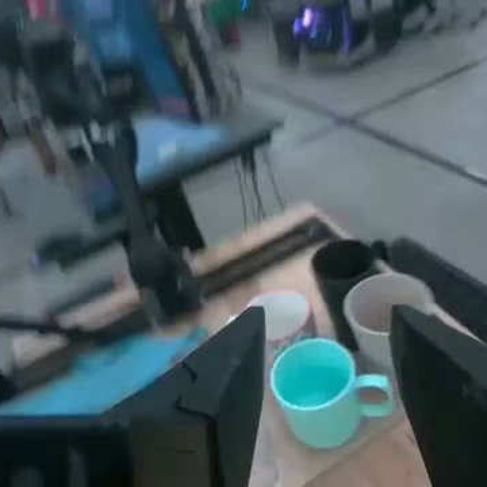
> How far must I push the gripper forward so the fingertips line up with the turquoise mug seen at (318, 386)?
29.2cm.
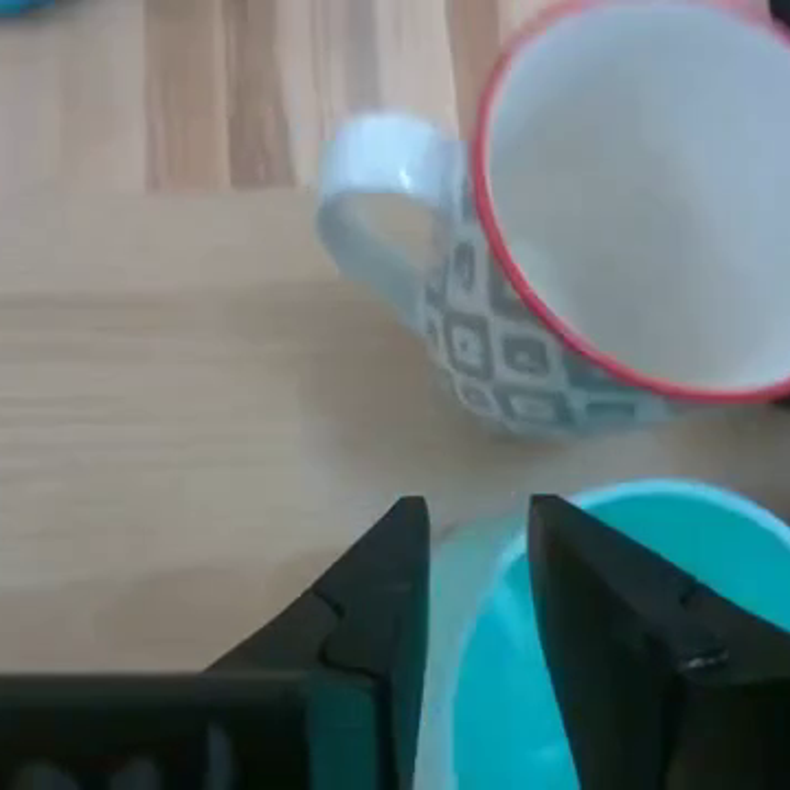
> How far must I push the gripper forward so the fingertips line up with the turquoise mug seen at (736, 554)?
2.9cm.
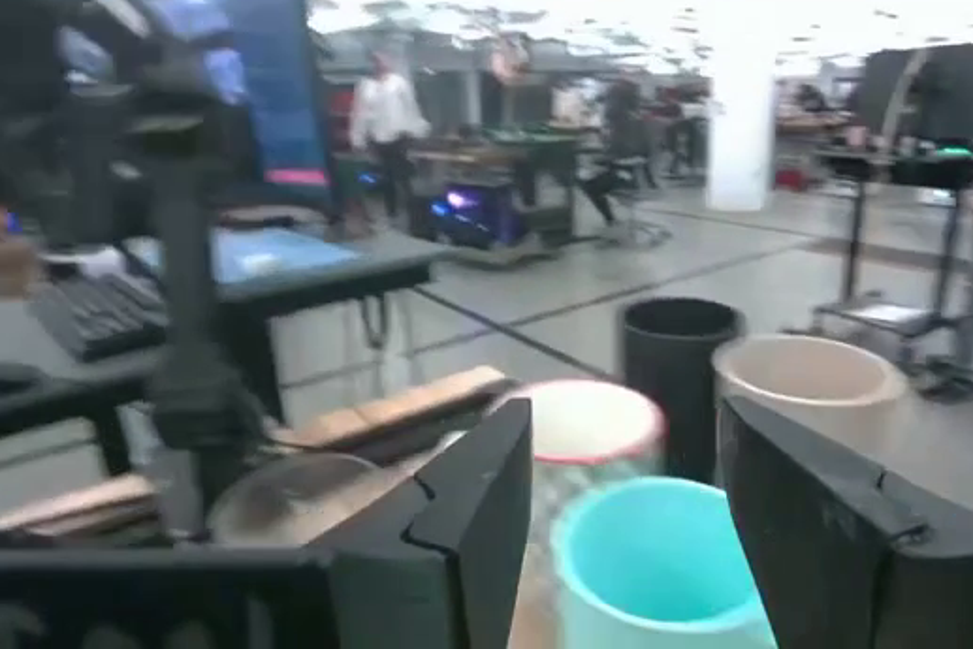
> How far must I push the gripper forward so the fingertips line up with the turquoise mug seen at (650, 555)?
11.8cm.
